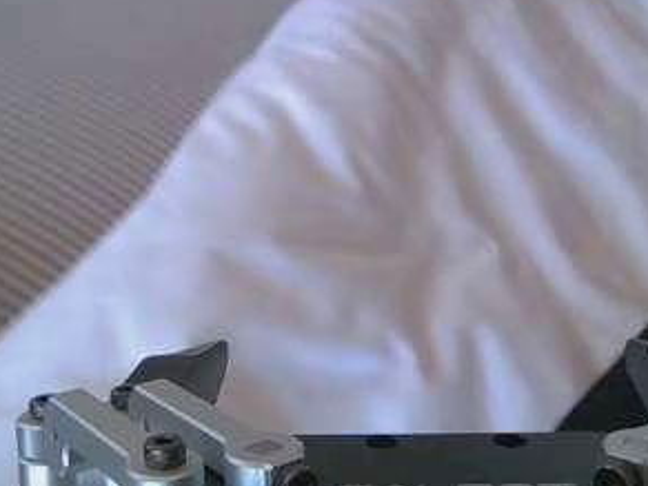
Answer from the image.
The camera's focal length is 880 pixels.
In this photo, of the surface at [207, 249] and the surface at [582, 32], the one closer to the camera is the surface at [207, 249].
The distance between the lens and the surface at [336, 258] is 39.2 cm.
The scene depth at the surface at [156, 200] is 42.0 cm.
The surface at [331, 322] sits 36.8 cm from the camera.
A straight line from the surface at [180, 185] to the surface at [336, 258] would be 8.9 cm long.
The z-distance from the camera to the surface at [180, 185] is 42.6 cm.
